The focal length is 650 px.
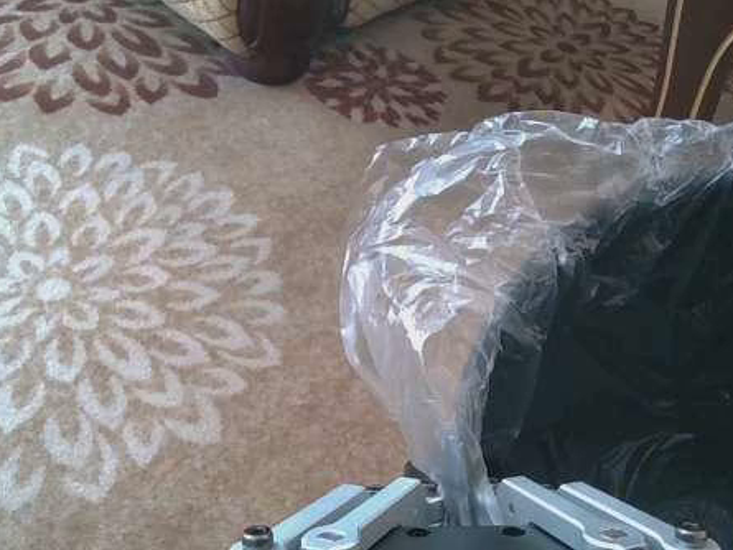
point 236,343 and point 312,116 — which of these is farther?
point 312,116

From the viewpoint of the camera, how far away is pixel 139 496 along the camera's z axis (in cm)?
55.2

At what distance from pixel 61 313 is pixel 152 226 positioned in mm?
148

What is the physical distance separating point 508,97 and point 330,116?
317 millimetres

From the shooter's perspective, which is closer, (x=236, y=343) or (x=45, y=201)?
(x=236, y=343)

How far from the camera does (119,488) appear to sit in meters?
0.55

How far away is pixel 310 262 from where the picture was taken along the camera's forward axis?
764 millimetres

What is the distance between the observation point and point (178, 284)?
2.338ft

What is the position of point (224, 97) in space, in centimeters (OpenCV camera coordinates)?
(-19.6, -24.7, 95.1)

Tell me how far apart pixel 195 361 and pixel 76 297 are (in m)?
0.14

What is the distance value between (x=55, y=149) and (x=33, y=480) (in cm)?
43.4

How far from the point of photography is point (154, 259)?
2.395 feet

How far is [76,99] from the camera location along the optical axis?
89.3cm

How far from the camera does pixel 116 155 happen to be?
32.80 inches

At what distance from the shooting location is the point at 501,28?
125.0 cm

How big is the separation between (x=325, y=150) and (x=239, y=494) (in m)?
0.50

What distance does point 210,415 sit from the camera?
61.2cm

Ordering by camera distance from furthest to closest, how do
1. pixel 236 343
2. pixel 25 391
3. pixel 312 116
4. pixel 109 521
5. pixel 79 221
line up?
pixel 312 116 → pixel 79 221 → pixel 236 343 → pixel 25 391 → pixel 109 521

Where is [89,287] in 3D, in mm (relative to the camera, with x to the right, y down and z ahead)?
(-283, 14, 692)

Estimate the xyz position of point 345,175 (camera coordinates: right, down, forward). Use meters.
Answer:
(-0.026, -0.131, 0.881)

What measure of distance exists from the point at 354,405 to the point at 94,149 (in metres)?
0.47

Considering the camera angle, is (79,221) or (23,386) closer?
(23,386)

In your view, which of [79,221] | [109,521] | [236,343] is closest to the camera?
[109,521]
